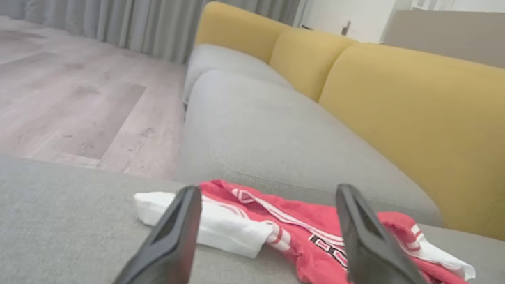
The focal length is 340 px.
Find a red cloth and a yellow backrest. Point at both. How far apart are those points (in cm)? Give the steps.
Red cloth: pixel (323, 257), depth ~ 30.9 cm
Yellow backrest: pixel (496, 135), depth ~ 74.2 cm
Offset across the image ~ 48.2 cm
Depth offset = 74.2 - 30.9 = 43.3 cm
Distance = sqrt(offset across the image**2 + depth offset**2) = sqrt(48.2**2 + 43.3**2) = 64.8 cm
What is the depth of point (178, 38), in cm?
338.1
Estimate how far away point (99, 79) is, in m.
2.080
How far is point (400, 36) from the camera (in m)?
1.726
